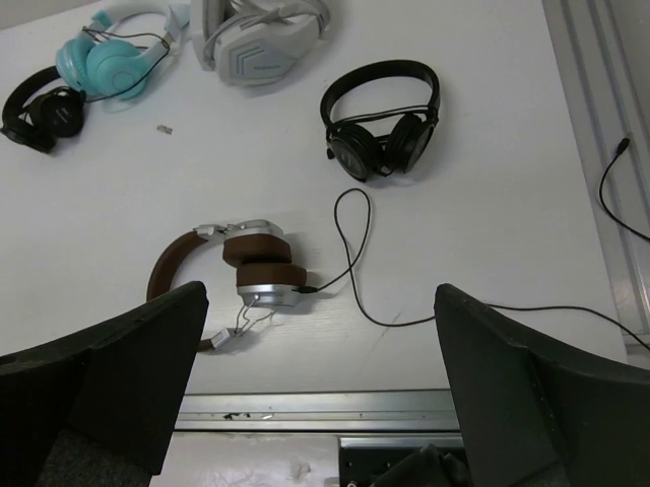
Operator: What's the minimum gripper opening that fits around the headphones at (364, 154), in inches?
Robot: 5.2 inches
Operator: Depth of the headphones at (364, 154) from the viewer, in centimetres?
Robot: 44.9 centimetres
